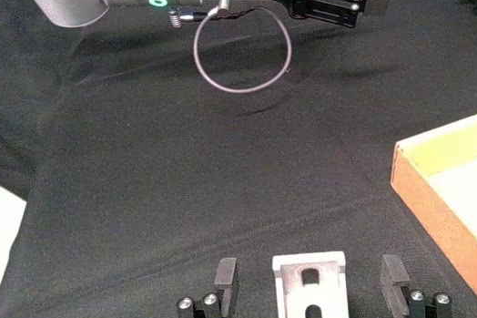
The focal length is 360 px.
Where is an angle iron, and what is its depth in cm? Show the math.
Location: (309, 295)
Edges: (276, 301), (347, 296)
Apparent size = √((347 - 276)² + (301 - 296)²) = 71 px
Physical size ≈ 3.5 cm
Distance = focal length · physical size / apparent size = 360 · 3.5 / 71 = 17.7 cm
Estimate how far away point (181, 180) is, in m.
0.278
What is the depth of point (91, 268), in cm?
23.0
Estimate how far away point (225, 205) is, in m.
0.257
